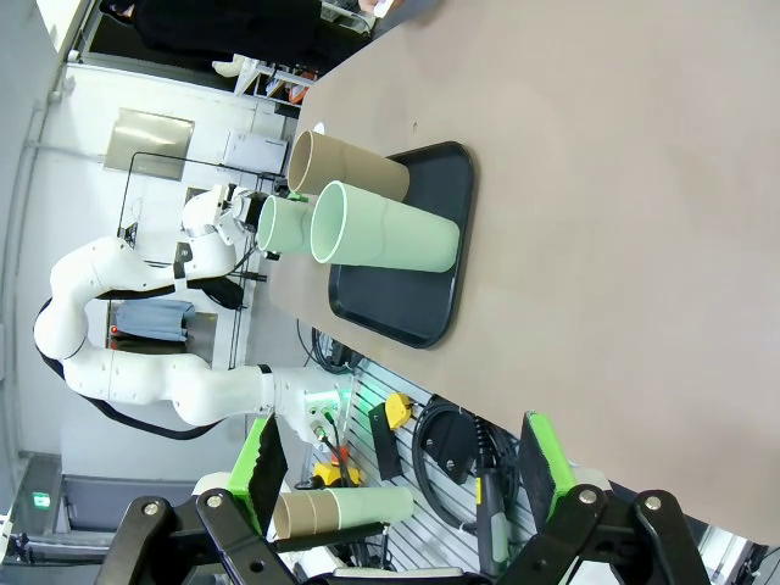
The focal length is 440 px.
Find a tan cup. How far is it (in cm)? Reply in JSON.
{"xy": [323, 159], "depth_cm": 53.2}
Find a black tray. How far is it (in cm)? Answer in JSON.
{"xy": [407, 305], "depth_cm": 59.3}
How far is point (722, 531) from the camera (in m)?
0.32
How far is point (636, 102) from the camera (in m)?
0.33
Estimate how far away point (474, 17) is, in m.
0.53
